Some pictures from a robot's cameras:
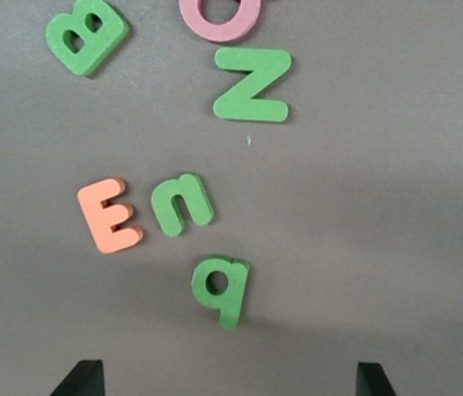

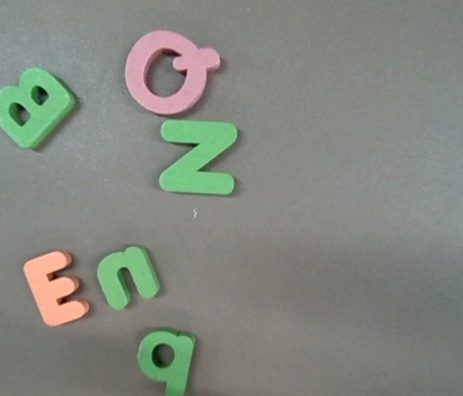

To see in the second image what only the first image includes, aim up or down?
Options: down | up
down
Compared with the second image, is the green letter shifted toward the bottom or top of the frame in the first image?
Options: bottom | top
top
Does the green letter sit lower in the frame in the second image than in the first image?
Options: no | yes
yes
